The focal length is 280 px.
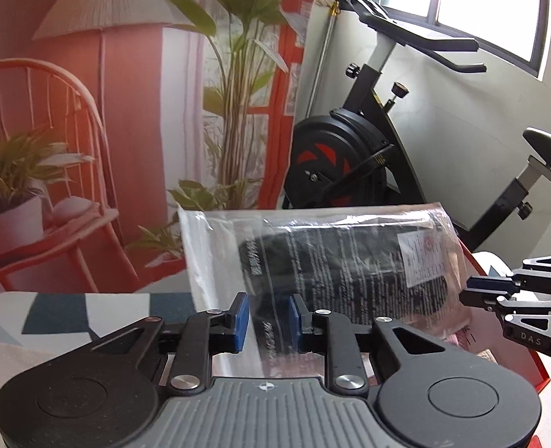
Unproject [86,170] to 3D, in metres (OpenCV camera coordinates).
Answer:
(-0.341, -0.100, 0.416)

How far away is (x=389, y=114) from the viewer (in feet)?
3.450

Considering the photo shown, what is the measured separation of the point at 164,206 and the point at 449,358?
24.08 inches

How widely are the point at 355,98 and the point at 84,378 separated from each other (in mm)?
973

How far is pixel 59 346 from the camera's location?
0.236 m

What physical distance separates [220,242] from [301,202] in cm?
96.9

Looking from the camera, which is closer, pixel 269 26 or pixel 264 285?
pixel 264 285

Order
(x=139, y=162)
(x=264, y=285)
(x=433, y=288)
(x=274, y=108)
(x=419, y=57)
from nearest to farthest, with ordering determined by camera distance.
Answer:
(x=264, y=285) < (x=433, y=288) < (x=139, y=162) < (x=274, y=108) < (x=419, y=57)

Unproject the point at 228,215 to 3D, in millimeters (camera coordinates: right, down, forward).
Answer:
(-37, -7, 215)

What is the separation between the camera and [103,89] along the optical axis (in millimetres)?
361

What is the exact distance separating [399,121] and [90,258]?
3.839 ft

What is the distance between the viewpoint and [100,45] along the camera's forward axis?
0.309 meters

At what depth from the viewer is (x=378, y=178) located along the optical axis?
0.899 meters

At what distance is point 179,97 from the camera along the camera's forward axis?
47.6 cm

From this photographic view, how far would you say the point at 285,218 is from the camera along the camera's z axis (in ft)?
0.742

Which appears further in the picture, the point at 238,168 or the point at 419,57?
the point at 419,57

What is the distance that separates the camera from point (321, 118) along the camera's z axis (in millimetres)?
966
